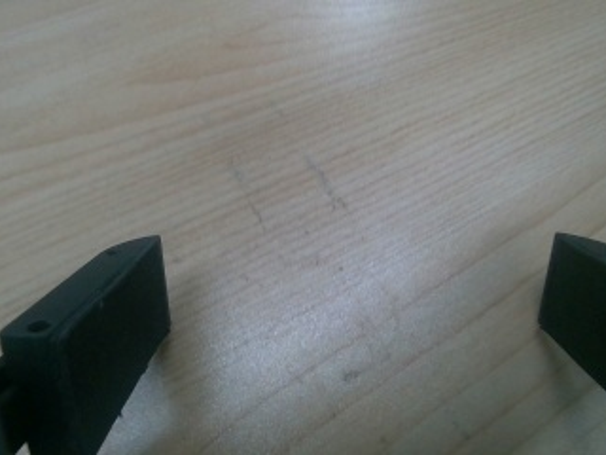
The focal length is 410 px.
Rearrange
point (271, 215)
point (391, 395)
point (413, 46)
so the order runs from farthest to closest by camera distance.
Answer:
point (413, 46) > point (271, 215) > point (391, 395)

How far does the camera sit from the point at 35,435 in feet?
0.191

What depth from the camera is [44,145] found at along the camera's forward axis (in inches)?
4.97

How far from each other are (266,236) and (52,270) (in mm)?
57

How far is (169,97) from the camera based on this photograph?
0.435ft

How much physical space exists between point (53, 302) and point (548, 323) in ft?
0.335

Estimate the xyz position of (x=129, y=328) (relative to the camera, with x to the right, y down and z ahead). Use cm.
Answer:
(-3.0, 1.8, 7.2)

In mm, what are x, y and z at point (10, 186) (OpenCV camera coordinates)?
(-85, -12, 120)

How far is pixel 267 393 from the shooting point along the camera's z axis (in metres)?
0.094

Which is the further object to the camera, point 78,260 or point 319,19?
point 319,19

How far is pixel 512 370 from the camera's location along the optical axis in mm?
94

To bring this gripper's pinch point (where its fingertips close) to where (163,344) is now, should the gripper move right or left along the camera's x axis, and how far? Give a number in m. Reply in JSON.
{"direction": "left", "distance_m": 0.045}

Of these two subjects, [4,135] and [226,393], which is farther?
[4,135]

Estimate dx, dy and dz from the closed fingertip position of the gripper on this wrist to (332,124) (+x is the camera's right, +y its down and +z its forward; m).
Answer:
(-0.002, -0.039, 0.012)

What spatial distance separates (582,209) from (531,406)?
56 millimetres

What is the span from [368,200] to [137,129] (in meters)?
0.074

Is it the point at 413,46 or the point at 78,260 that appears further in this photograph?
the point at 413,46

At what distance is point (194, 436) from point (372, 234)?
64 mm

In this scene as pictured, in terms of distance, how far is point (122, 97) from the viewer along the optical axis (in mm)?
133

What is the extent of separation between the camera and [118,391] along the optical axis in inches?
2.73

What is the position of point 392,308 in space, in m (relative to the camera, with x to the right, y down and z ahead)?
(0.022, 0.020, 0.101)

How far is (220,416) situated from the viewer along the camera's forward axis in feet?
0.304

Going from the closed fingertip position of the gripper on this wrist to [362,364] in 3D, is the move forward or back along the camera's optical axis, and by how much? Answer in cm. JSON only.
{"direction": "back", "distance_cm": 1.7}

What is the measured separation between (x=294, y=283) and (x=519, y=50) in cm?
11.0

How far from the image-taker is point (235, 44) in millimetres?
141

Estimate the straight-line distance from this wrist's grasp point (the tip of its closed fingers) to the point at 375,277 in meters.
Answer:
0.012

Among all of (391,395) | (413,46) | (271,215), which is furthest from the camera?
(413,46)
